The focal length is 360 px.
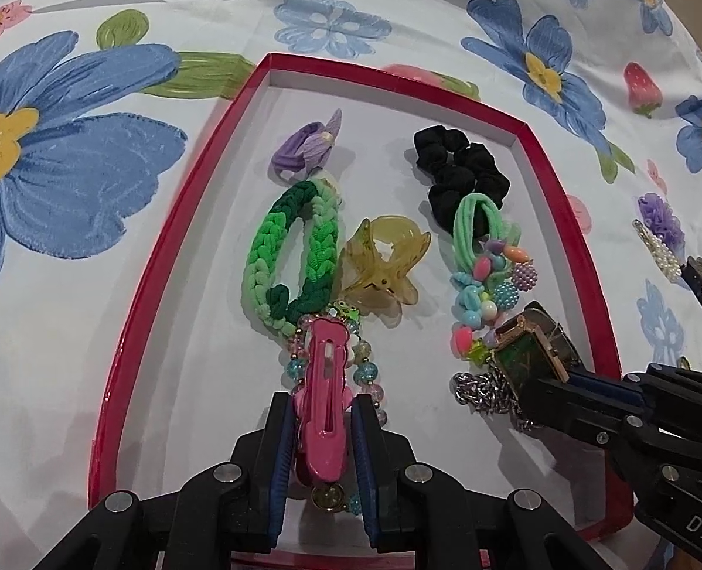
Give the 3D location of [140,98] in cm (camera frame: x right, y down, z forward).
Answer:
(-12.7, -12.0, 17.6)

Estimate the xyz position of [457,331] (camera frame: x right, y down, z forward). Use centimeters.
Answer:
(4.9, 2.1, 16.0)

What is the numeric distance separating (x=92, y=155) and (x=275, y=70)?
148 mm

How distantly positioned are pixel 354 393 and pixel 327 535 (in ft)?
0.18

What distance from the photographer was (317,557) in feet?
0.29

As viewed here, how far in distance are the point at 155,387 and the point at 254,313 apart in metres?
0.05

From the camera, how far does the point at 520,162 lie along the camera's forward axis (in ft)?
0.85

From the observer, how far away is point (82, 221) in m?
0.13

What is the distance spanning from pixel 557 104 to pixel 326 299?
446mm

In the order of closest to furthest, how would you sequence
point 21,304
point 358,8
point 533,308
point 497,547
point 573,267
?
point 497,547 → point 21,304 → point 533,308 → point 573,267 → point 358,8

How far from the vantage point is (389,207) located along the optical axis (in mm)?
196

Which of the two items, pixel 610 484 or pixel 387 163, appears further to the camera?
pixel 387 163

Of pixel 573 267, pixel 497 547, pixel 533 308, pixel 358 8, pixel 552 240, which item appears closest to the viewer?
pixel 497 547

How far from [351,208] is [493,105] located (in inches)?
8.29

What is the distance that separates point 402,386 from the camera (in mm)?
142

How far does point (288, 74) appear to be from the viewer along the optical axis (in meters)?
0.23

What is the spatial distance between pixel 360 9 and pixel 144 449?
407 millimetres

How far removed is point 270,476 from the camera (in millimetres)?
75

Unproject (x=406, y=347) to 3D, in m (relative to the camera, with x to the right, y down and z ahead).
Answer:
(0.024, 0.026, 0.152)

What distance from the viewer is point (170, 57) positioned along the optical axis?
0.671 ft

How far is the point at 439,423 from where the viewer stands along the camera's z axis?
0.14 m

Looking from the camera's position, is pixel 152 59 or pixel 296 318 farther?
pixel 152 59
